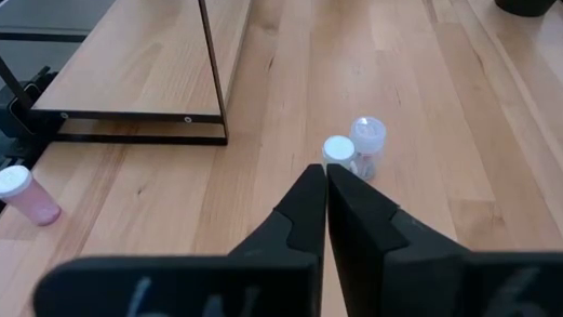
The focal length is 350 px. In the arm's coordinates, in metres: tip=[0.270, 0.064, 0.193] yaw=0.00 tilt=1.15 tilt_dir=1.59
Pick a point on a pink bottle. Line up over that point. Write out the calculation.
Pink bottle: pixel (17, 193)
Going straight down, the gripper lands: below the image
Error right in the image: about -0.241 m
Error up in the image: about 0.091 m
Image right, in the arm's axes = (cos(yaw), sin(yaw)) = (cos(0.00), sin(0.00)) = (1.000, 0.000)
Image up, in the arm's axes = (-sin(yaw), cos(yaw)) = (0.000, 1.000)
Move = error right * image right + error up * image up = -0.241 * (1.000, 0.000) + 0.091 * (0.000, 1.000) = (-0.241, 0.091) m
New position = tip + move = (0.270, 0.064) + (-0.241, 0.091) = (0.029, 0.155) m
Length of the move = sqrt((-0.241)^2 + 0.091^2) = 0.258 m
Lined up before moving (within 0.02 m)? 0.258 >= 0.02, so no
